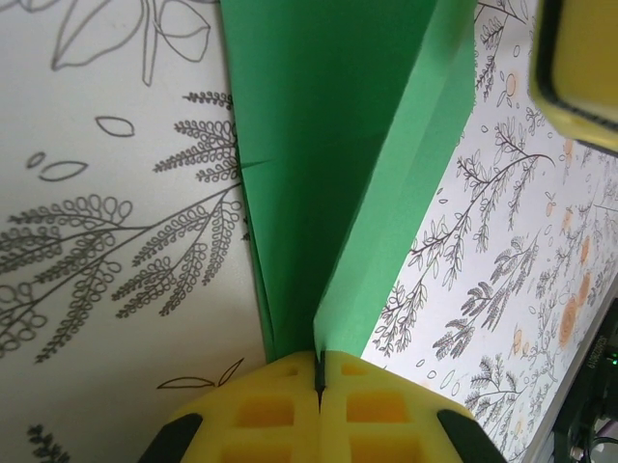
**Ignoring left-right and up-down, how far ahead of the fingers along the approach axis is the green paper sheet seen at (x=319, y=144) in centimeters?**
1.3

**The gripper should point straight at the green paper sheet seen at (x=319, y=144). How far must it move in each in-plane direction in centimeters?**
left: 0.0, then up: 5.3

